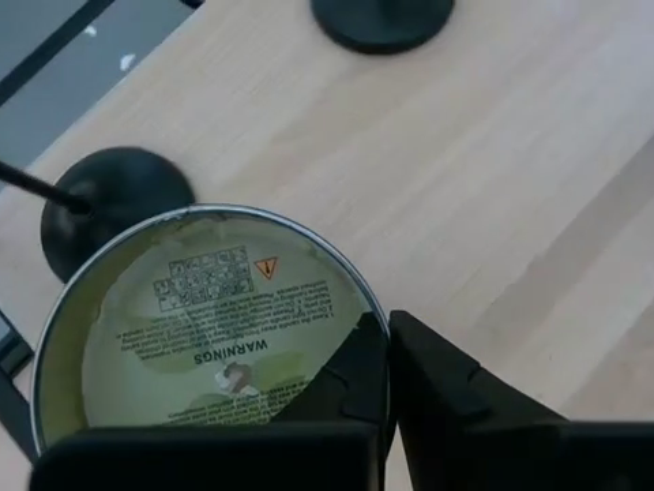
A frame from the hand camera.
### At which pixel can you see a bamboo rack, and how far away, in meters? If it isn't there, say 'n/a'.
n/a

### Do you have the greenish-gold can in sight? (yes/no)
yes

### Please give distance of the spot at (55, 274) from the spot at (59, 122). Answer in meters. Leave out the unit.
1.392

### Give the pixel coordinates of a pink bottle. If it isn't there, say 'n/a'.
n/a

